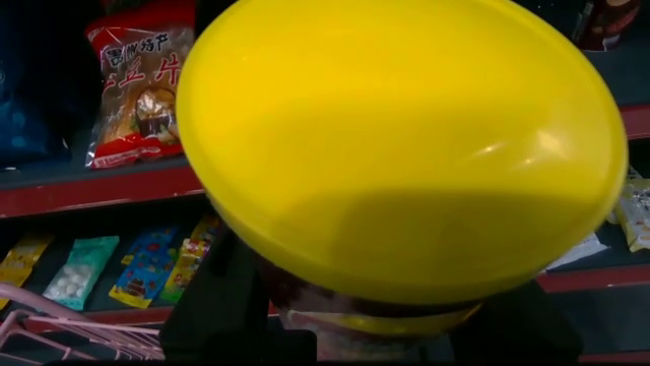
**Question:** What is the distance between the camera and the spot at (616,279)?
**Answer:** 69.7 centimetres

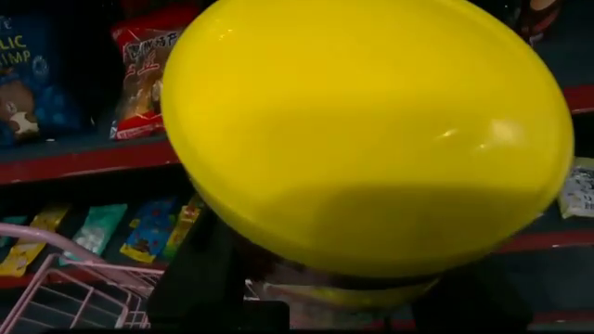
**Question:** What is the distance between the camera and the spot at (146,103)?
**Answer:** 53.7 centimetres

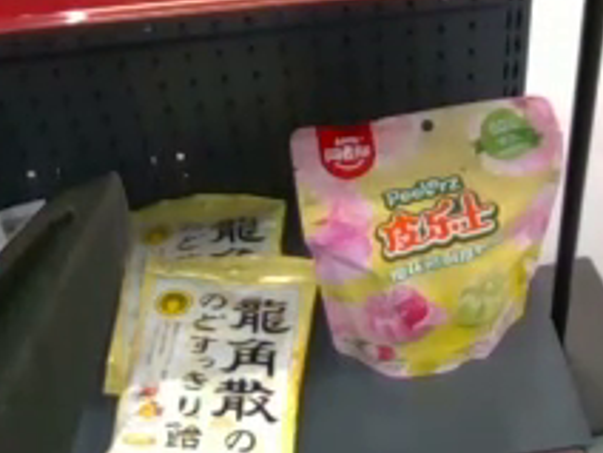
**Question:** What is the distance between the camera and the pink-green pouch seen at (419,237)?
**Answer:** 61.6 centimetres

